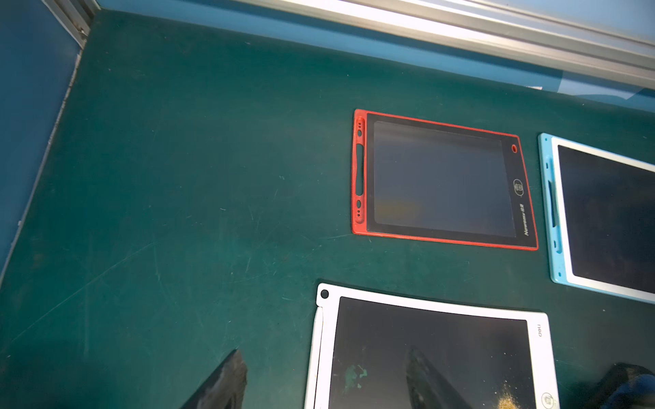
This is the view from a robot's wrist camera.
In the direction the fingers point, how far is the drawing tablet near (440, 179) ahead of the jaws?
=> 19.8cm.
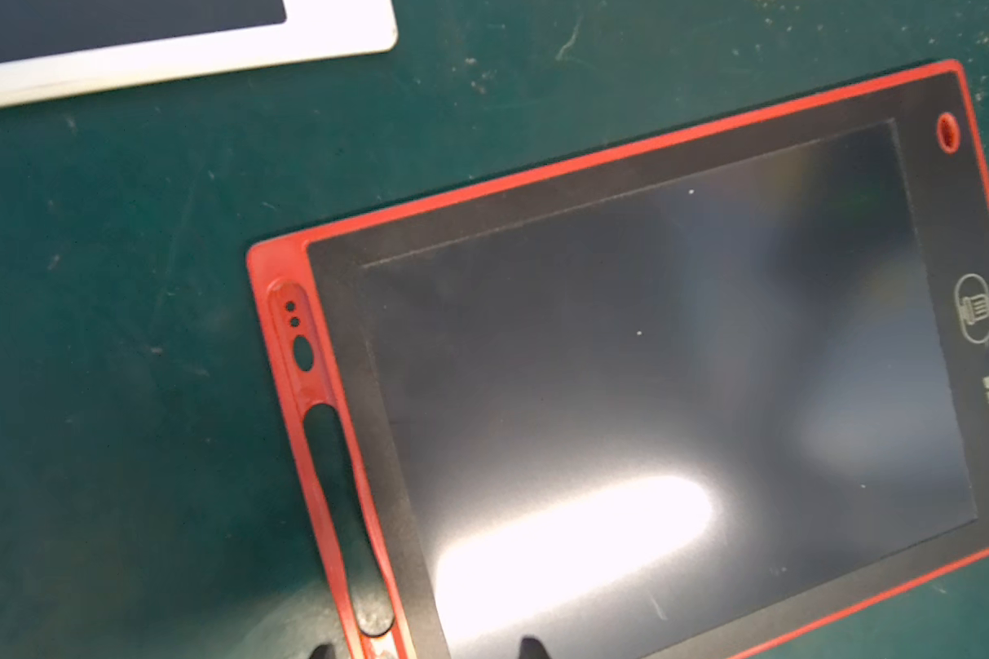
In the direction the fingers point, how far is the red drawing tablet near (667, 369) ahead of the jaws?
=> 7.5cm.
